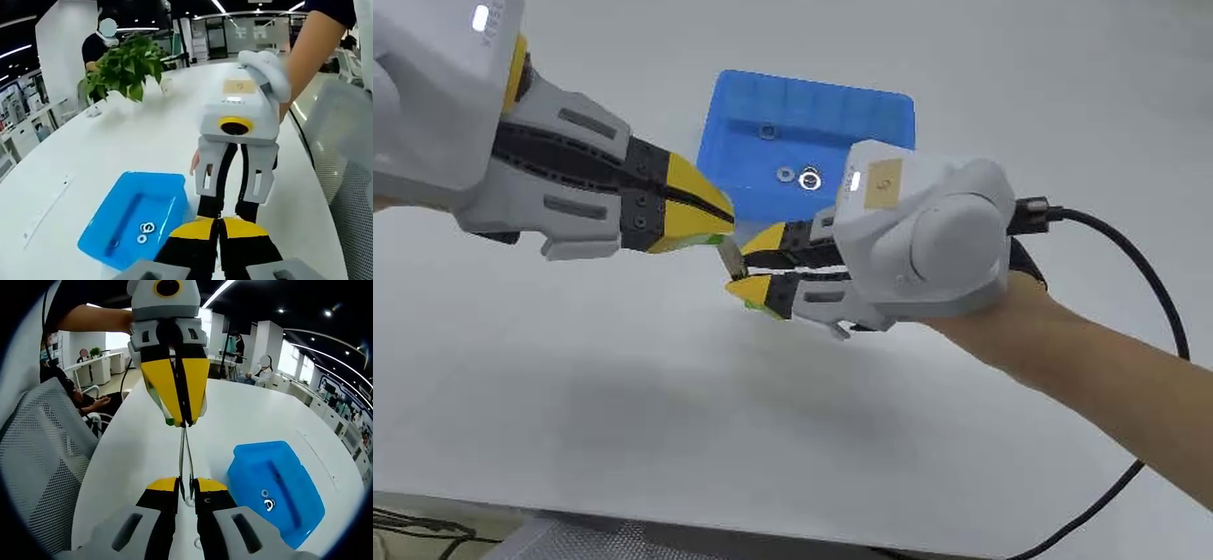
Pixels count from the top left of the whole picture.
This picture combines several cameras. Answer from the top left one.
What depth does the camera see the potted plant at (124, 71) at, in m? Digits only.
0.625
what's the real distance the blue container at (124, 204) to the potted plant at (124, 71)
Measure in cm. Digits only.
50.9
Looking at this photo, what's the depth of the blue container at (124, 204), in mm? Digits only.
296
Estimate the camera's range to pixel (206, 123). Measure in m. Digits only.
0.150
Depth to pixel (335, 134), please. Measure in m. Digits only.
0.276
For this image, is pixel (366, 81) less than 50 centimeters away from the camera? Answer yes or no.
Yes.
